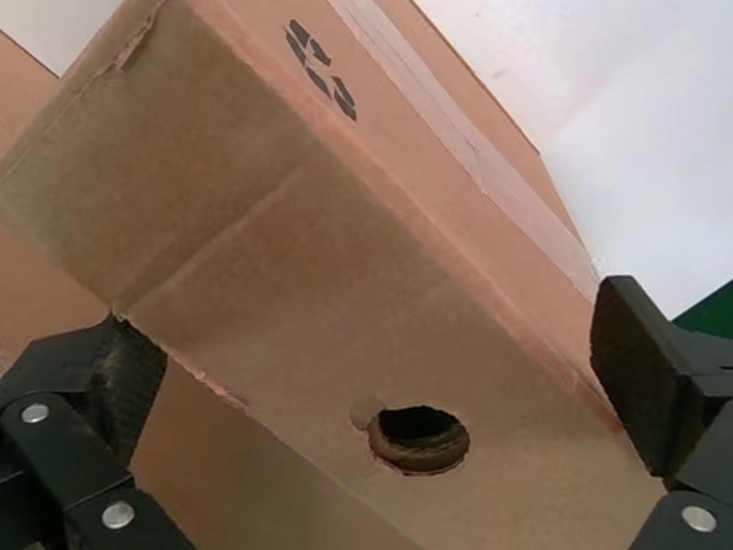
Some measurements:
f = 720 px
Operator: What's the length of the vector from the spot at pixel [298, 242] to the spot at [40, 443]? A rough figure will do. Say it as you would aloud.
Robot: Two inches.
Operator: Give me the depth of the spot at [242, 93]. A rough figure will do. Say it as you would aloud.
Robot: Four inches.
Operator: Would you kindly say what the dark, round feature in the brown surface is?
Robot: A hole in the cardboard
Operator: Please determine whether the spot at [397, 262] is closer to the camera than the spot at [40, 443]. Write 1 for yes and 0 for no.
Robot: 0
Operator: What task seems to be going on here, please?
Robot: The gripper seems to be picking up or handling a cardboard box.
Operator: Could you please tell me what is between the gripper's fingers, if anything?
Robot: A cardboard box
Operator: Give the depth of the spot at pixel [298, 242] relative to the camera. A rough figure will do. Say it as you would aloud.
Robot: Five inches.
